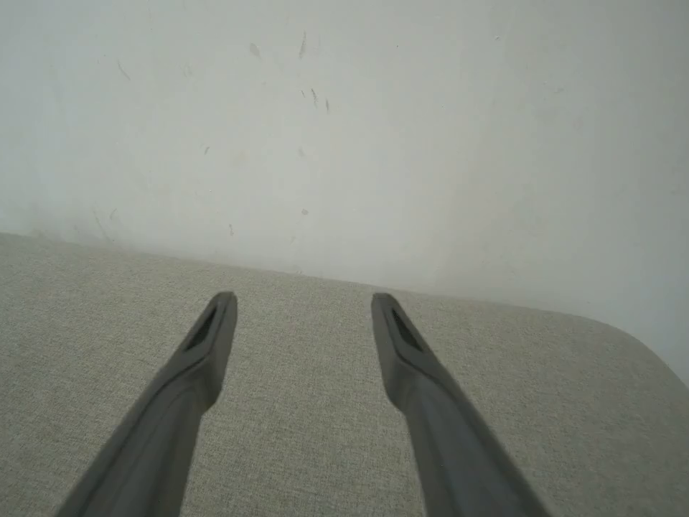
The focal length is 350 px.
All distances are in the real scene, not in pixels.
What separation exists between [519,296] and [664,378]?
0.196 metres

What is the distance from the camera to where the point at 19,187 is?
1.872ft

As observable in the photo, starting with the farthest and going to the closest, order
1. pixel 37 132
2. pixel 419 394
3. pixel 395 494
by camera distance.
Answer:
pixel 37 132
pixel 395 494
pixel 419 394

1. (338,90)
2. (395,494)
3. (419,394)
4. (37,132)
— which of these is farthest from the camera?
(37,132)

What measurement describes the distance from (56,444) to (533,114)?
0.533m

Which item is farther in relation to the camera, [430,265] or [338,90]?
[430,265]

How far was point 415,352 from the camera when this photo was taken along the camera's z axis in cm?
8.3

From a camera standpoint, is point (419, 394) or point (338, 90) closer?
point (419, 394)

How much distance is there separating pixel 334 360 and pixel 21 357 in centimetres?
27.2

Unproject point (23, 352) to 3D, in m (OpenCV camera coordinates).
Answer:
(-0.280, 0.083, 0.277)

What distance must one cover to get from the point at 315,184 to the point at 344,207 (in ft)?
0.171

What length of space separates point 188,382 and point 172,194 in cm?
53.6

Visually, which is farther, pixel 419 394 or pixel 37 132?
pixel 37 132

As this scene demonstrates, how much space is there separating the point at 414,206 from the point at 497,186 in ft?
0.332

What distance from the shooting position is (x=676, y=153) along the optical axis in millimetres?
414

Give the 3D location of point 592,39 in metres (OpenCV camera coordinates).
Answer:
(0.249, -0.220, 0.371)

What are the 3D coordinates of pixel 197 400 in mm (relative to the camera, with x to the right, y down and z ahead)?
(-30, 29, 71)

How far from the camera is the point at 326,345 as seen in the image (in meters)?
0.336

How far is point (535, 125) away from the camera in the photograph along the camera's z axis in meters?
0.419

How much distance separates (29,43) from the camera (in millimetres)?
441

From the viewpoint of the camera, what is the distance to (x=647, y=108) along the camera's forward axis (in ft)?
1.298

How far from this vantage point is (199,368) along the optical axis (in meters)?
0.072

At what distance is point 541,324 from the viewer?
42.1cm
